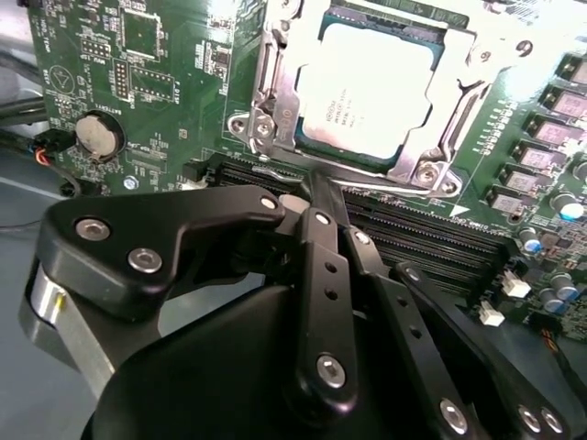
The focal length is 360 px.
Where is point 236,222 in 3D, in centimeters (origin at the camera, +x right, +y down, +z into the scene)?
(-1.6, 0.1, 10.1)

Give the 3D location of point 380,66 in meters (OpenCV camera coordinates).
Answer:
(0.031, -0.053, 0.128)

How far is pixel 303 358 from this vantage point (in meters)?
0.065

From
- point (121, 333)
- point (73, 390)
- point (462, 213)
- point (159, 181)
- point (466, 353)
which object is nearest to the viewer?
point (121, 333)

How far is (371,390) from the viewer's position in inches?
2.91

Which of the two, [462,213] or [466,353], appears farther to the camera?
[462,213]

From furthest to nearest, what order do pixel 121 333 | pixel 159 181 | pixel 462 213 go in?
1. pixel 159 181
2. pixel 462 213
3. pixel 121 333

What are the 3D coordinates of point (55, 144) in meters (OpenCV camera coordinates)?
(-0.113, -0.035, 0.172)

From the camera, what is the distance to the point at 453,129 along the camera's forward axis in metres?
0.138

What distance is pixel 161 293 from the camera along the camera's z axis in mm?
71

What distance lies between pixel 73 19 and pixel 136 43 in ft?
0.092

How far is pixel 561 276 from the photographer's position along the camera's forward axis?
0.167 m

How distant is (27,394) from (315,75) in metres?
0.146

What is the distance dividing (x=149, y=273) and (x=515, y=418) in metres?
0.082

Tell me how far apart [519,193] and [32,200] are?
235 mm

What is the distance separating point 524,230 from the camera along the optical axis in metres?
0.159

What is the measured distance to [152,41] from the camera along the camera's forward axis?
148 millimetres

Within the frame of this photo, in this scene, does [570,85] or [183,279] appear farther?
[570,85]

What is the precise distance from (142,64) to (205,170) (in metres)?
0.052

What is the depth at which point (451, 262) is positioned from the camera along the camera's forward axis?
0.567 ft

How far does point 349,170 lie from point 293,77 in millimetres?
44

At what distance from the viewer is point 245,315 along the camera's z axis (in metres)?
0.079

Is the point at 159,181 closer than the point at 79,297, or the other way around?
the point at 79,297
